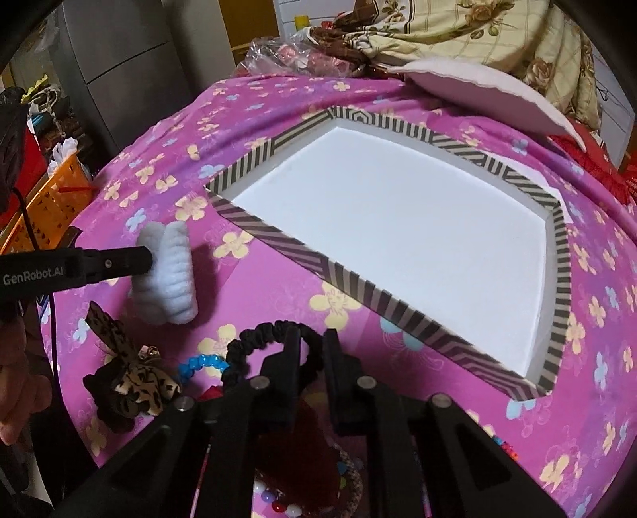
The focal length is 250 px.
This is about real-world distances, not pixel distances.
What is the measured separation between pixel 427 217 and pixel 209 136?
34.2cm

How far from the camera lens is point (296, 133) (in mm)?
274

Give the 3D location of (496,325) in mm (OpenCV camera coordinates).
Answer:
(146, 40, 143)

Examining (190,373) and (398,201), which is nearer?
(190,373)

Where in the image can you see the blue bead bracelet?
(203, 363)

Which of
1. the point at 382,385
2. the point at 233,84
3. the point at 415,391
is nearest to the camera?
the point at 382,385

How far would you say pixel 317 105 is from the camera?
13.82 inches

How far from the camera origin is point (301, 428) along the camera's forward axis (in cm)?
10.2

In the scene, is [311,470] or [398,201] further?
[398,201]

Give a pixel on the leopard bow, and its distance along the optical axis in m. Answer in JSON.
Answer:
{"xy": [131, 379], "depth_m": 0.114}

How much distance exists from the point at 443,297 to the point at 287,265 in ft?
0.412

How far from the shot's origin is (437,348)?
0.138 m

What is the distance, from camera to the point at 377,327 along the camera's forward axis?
0.526ft

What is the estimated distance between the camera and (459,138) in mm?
287

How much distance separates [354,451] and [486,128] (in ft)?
1.635

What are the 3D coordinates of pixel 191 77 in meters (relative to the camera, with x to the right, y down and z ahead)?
(-0.780, -1.314, 1.110)

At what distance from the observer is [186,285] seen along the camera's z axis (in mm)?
151

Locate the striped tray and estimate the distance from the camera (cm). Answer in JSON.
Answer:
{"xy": [303, 255], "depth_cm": 17.0}

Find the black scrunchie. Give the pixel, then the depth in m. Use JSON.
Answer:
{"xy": [275, 339], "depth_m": 0.162}

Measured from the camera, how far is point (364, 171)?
0.818 feet

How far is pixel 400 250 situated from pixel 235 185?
17.9 cm
